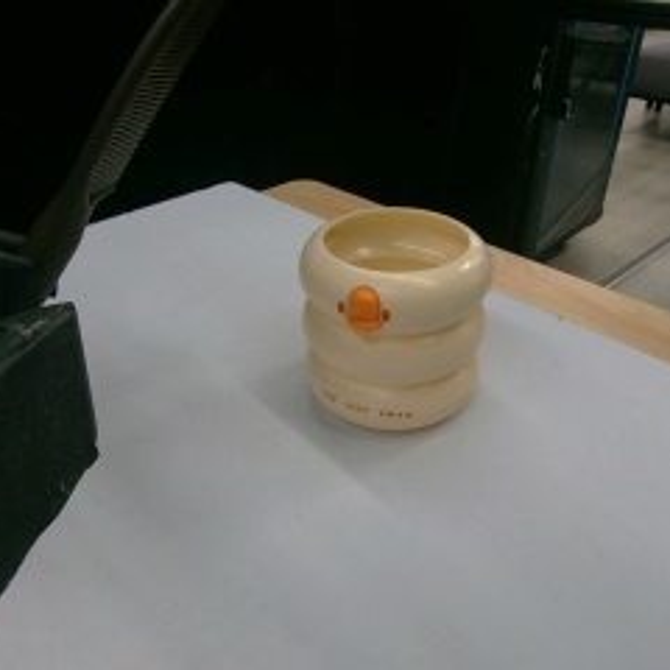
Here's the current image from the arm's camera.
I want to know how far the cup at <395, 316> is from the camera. 0.290 m
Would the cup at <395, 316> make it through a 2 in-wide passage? no
